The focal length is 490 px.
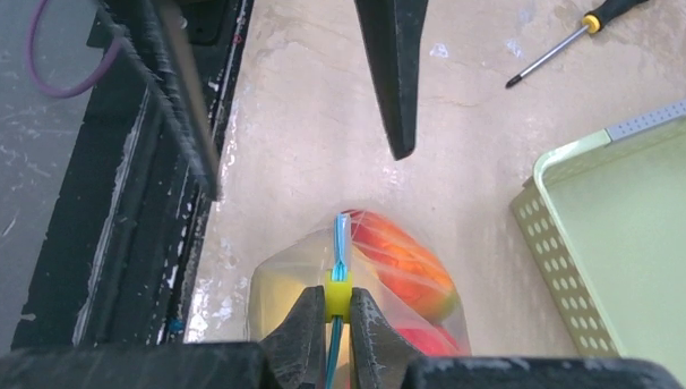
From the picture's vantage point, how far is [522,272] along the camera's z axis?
40.0 cm

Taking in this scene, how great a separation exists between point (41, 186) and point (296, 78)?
0.766 feet

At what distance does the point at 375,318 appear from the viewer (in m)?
0.11

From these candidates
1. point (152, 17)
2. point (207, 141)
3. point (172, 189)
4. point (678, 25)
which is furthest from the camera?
point (678, 25)

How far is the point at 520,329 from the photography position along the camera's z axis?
38.9 cm

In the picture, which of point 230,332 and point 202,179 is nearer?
point 202,179

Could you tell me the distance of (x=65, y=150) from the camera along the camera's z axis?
41.7 centimetres

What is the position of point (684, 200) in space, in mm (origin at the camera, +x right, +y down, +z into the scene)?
(290, 5, 412)

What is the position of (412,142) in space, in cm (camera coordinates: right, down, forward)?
(2.4, -1.8, 16.8)

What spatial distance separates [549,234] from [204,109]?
281 millimetres

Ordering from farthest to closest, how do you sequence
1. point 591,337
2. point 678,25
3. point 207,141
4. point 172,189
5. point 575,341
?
point 678,25 → point 172,189 → point 575,341 → point 591,337 → point 207,141

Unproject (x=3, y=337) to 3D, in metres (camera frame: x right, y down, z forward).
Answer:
(-0.260, 0.109, 0.380)

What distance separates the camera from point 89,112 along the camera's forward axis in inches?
16.74

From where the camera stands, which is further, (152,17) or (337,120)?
(337,120)

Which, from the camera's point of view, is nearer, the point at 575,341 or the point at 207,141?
the point at 207,141

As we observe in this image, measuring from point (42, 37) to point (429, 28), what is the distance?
1.173ft

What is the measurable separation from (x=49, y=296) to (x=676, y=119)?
1.624ft

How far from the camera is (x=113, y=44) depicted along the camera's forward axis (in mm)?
440

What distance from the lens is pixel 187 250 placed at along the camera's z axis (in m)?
0.40

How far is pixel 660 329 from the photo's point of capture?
387 mm

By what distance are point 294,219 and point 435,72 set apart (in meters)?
0.18

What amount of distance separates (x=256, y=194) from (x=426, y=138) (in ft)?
0.51

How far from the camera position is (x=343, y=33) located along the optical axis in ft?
1.49
